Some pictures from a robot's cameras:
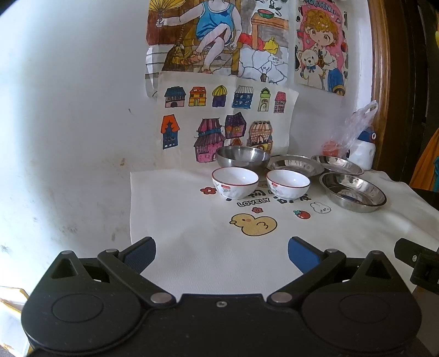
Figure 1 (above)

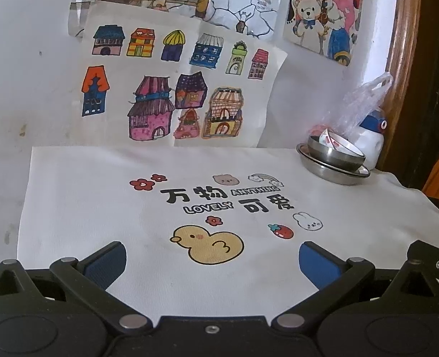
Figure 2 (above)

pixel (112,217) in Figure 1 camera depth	51 centimetres
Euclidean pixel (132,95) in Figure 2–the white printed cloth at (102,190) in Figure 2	19 centimetres
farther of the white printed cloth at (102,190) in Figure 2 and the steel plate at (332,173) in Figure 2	the steel plate
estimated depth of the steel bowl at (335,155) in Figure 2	48 centimetres
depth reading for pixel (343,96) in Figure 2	67 centimetres
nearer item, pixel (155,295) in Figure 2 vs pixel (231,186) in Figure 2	pixel (155,295) in Figure 2
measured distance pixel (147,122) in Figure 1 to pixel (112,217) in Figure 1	27 centimetres
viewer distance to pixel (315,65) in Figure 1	51 centimetres
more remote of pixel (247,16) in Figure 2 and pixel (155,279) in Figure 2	pixel (247,16) in Figure 2
